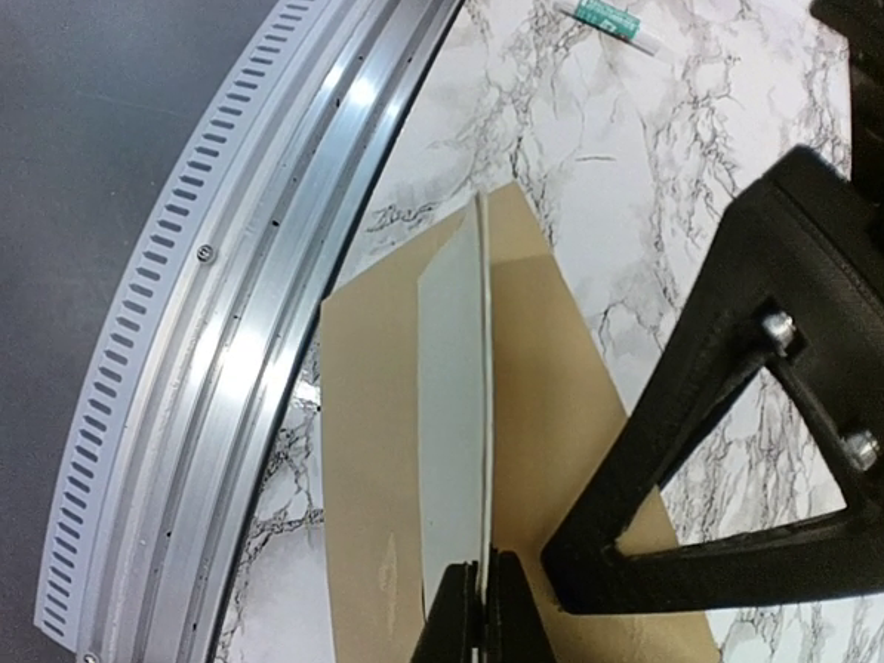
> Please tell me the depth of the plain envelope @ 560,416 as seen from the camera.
10.2 cm.
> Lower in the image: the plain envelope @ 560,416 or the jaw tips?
The jaw tips.
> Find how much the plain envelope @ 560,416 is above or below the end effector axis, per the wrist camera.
Up by 2.6 cm.
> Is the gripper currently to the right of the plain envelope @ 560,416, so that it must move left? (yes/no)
No.
